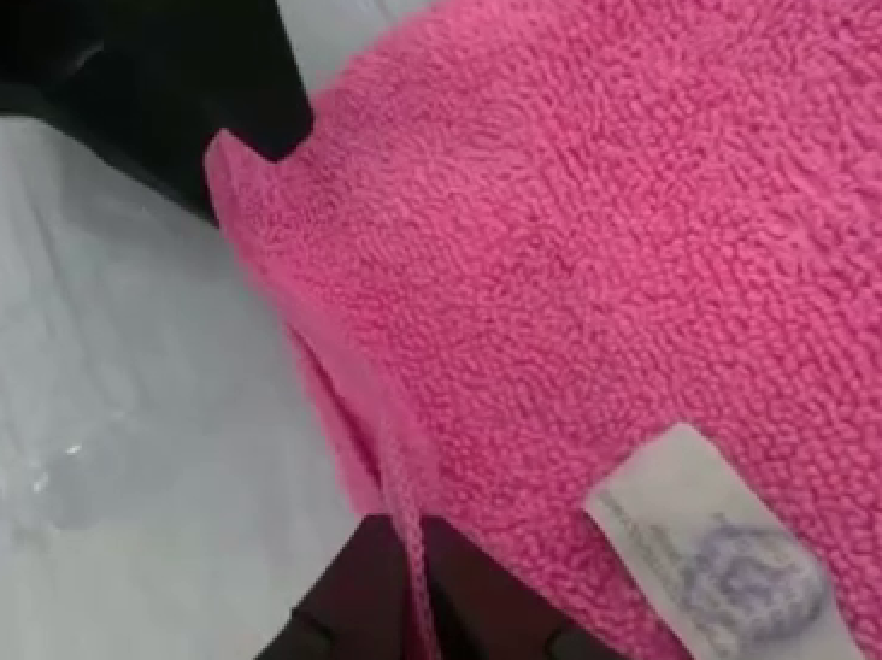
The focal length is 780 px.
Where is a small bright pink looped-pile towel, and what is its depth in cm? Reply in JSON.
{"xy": [707, 201], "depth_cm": 14.0}
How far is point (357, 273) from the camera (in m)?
0.172
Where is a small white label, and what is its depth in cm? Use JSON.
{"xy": [733, 579], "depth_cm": 11.9}
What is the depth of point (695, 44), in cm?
14.9
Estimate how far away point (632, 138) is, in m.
0.151
